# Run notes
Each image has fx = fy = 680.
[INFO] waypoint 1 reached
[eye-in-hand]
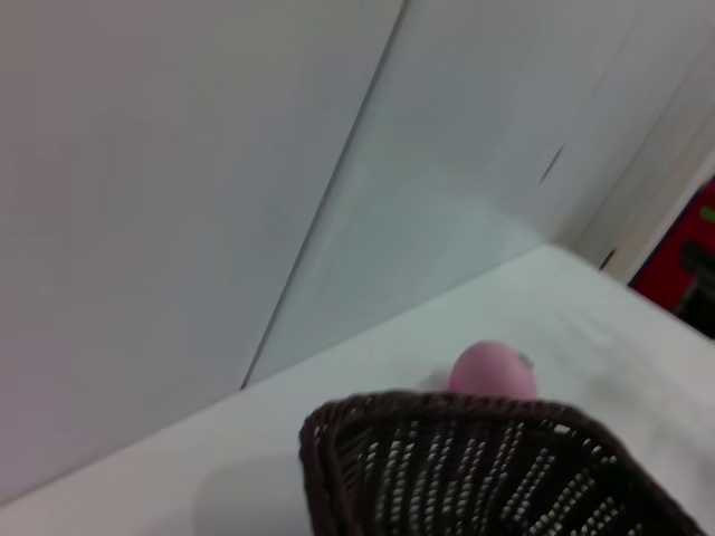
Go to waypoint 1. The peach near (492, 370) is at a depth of 495mm.
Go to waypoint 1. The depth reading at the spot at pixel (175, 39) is 242mm.
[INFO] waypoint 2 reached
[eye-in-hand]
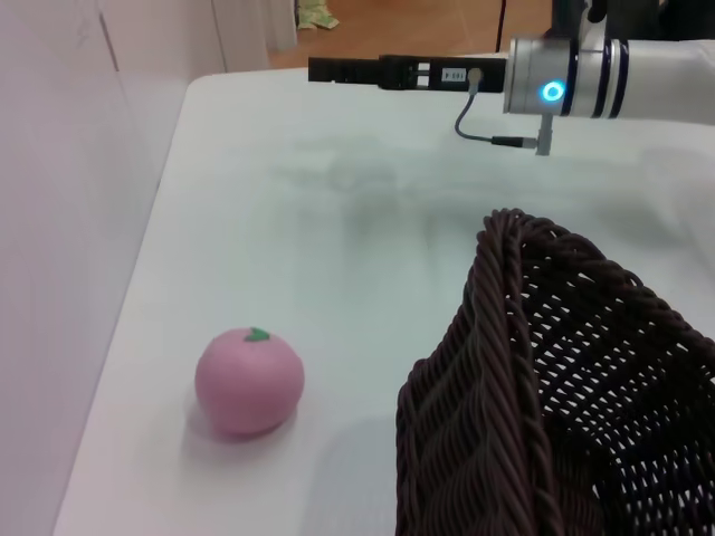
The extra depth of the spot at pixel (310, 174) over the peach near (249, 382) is 222mm.
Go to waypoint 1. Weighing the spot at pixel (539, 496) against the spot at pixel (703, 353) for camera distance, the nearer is the spot at pixel (539, 496).
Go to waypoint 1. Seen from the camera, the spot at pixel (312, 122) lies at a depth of 330mm.
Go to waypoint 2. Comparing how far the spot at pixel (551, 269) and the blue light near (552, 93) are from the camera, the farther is the blue light near (552, 93).
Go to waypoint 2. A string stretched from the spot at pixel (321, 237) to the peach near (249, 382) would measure 188mm.
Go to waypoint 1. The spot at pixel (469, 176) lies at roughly 532mm from the camera.
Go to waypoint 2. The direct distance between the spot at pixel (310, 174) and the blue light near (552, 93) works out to 226mm.
